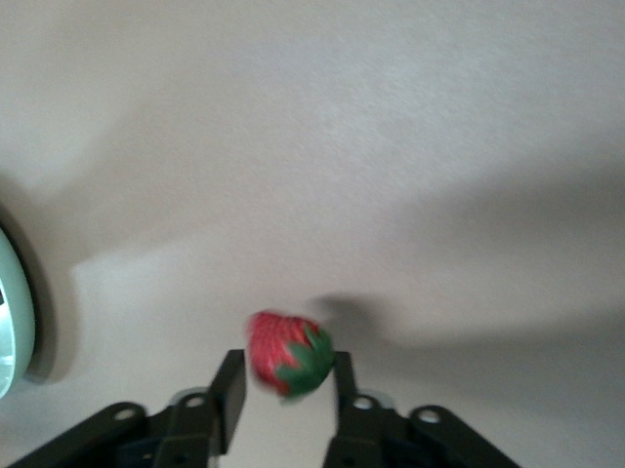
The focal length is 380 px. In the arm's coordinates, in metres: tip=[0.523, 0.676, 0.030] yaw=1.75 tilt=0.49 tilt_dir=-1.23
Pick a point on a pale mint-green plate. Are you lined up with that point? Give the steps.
Pale mint-green plate: at (16, 299)
Spot straight below the gripper: (290, 372)
Error right in the picture ≈ -0.238 m
Error up in the picture ≈ -0.006 m (measured in the arm's xy plane; from this camera angle, the point appears above the landing spot)
Picture right, in the arm's axes = (cos(yaw), sin(yaw)) = (cos(1.75), sin(1.75)) = (-0.178, 0.984)
Picture up, in the arm's axes = (-sin(yaw), cos(yaw)) = (-0.984, -0.178)
Move = error right × picture right + error up × picture up = -0.238 × (-0.178, 0.984) + (-0.006) × (-0.984, -0.178) = (0.048, -0.233) m
New position = tip + move = (0.523, 0.676) + (0.048, -0.233) = (0.571, 0.443) m
Distance to move = √(0.048² + (-0.233)²) = 0.238 m
Lined up (within 0.02 m)? 0.238 ≥ 0.02, so no
